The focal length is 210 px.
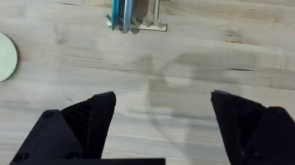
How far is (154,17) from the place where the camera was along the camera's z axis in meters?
0.46

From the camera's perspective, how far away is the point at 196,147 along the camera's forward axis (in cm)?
47.4

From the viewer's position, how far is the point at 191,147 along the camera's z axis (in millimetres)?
475

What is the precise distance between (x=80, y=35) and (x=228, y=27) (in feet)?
1.07

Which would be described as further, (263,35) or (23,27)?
(23,27)

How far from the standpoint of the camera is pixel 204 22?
0.46m

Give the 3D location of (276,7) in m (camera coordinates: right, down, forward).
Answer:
(0.283, -0.166, 0.444)

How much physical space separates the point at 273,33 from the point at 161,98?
0.29 meters

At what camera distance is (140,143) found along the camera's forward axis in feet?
1.58

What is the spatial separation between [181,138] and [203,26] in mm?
257

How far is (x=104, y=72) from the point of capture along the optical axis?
479 millimetres

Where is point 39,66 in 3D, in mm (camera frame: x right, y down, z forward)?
(-240, -36, 489)

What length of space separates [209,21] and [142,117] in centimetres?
26.0

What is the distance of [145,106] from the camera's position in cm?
47.7

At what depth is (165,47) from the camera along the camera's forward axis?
1.529 ft

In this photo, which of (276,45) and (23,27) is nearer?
(276,45)

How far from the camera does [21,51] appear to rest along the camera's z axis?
0.49m

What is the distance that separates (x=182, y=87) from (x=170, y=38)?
112 mm

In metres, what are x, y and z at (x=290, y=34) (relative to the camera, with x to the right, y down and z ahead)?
(0.316, -0.106, 0.445)

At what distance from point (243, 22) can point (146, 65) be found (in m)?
0.23
